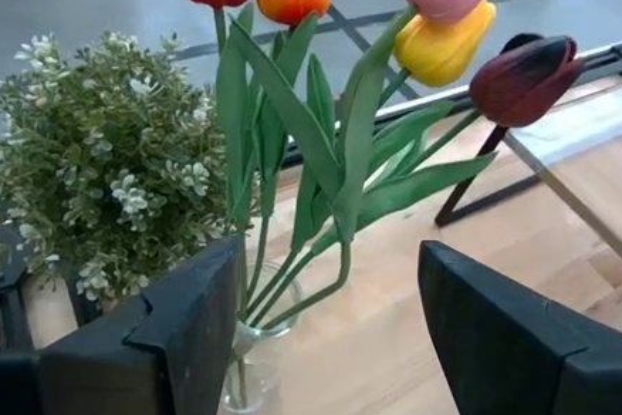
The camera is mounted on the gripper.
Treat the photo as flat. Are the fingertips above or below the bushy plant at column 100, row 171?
below
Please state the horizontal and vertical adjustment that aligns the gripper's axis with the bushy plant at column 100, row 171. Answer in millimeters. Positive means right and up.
-124, -30
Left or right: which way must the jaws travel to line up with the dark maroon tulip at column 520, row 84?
right
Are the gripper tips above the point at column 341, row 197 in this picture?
no
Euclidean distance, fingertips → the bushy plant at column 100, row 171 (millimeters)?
203
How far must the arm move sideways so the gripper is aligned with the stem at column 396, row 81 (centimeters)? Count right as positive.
+3.6
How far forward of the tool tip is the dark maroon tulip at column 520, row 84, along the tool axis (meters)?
0.098
